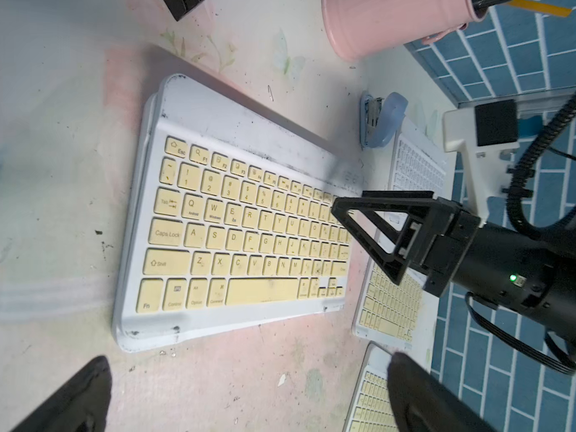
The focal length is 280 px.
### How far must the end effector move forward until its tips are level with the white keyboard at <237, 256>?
0.104 m in the pointing direction.

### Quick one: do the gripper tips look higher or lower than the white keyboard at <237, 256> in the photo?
In the photo, the gripper tips appear lower than the white keyboard at <237, 256>.

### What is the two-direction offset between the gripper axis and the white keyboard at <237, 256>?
Go 0.009 m to the left and 0.042 m down.

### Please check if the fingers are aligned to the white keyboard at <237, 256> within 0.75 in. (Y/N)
N

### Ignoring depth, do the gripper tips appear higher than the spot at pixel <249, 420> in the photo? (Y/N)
Y.

